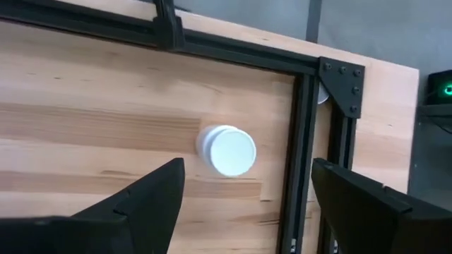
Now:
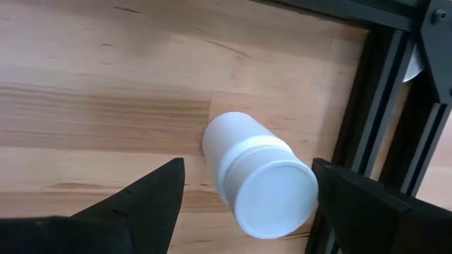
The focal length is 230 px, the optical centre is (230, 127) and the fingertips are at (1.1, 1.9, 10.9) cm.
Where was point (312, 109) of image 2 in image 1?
[266, 123]
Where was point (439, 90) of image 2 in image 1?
[342, 108]
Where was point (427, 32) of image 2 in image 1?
[323, 75]
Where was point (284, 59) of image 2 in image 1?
[244, 94]
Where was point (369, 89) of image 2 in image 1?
[299, 110]
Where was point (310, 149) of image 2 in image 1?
[269, 151]
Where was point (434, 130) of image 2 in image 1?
[349, 136]
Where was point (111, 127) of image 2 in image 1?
[140, 133]
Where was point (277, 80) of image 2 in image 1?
[241, 106]
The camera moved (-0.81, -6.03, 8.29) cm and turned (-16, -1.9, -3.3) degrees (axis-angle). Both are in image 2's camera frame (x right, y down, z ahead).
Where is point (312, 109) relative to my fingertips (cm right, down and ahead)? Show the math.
In image 1: (266, 123)
Lens distortion: small
Without the rotation = (266, 123) rotated by (16, 1.9, 3.3) degrees = (278, 59)
Disparity in y = 59 − 109 = -50 px
Pixels from centre = 59 − 127 = -68 px
Depth = (focal length × move down − pixels from centre × move ahead) / disparity = (230 × (-6.03) − (-68) × 8.29) / (-50) = (-1386.9 − (-563.72)) / (-50) = -823.18 / (-50) = 16.5 cm
Right of the camera = (x − centre x) × depth / focal length = (312 − 230) × 16.5 / 230 = 5.9 cm
Down from the camera = (y − centre y) × depth / focal length = (109 − 127) × 16.5 / 230 = -1.3 cm
Offset = (right, down, depth) − fingertips = (5.9, -1.3, 16.5) − (1.1, 1.9, 10.9) = (4.8, -3.2, 5.6) cm
Between the fingers? no
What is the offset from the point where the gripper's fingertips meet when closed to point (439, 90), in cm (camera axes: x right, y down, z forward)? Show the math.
In image 1: (342, 108)
Lens distortion: small
Without the rotation = (342, 108) rotated by (16, 1.9, 3.3) degrees = (362, 47)
Disparity in x = 362 − 439 = -77 px
Pixels from centre = 362 − 230 = 132 px
Depth = (focal length × move right − pixels from centre × move ahead) / disparity = (230 × (-0.81) − 132 × 8.29) / (-77) = (-186.3 − 1094.28) / (-77) = -1280.58 / (-77) = 16.6 cm
Right of the camera ≈ 15.3 cm
Down from the camera ≈ -2.7 cm
Offset = (right, down, depth) − fingertips = (15.3, -2.7, 16.6) − (1.1, 1.9, 10.9) = (14.2, -4.6, 5.7) cm
Between the fingers? no
